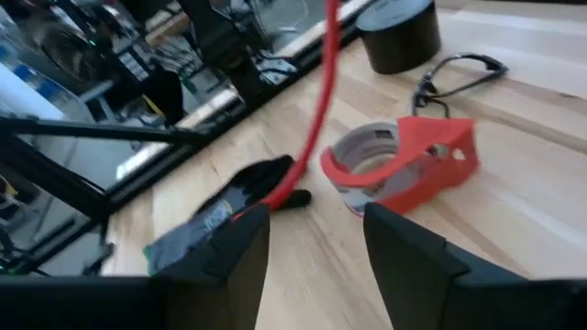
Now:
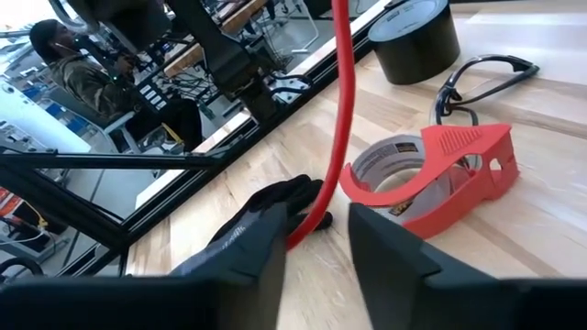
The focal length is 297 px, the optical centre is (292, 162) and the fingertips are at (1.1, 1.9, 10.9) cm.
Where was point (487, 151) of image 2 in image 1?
[453, 142]
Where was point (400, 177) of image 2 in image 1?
[375, 161]
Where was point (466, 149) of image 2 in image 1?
[435, 139]
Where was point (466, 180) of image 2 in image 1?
[433, 166]
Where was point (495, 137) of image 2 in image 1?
[460, 130]
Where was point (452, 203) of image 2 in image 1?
[419, 187]
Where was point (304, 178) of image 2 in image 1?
[288, 159]
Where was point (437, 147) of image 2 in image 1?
[411, 135]
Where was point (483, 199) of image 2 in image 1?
[447, 184]
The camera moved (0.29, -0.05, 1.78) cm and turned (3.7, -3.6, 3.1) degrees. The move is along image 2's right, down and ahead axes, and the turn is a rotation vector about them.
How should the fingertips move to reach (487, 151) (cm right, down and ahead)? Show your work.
Same point in image 1: (453, 142)
Lens distortion: small, but there's too little parallax to triangulate reliably
Depth ~ 21.2 cm
Right of the camera ~ 14.1 cm
Down from the camera ~ -0.7 cm
Offset = (right, down, depth) - fingertips = (14.1, -0.7, 21.2) - (1.1, 1.9, 10.9) = (13.0, -2.6, 10.3) cm
Would closing now pinch that exact spot? no
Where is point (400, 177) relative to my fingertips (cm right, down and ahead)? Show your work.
Same point in image 1: (375, 161)
Lens distortion: small
Corrected for the turn = (375, 161) rotated by (-3.7, 3.6, -3.1) degrees = (396, 175)
Parallax in x = 396 - 400 = -4 px, too small to triangulate
Depth ~ 30.7 cm
Right of the camera = (x - centre x) * depth / focal length = (400 - 292) * 30.7 / 297 = 11.2 cm
Down from the camera = (y - centre y) * depth / focal length = (177 - 162) * 30.7 / 297 = 1.6 cm
Offset = (right, down, depth) - fingertips = (11.2, 1.6, 30.7) - (1.1, 1.9, 10.9) = (10.1, -0.3, 19.8) cm
Would closing now pinch that exact spot? no
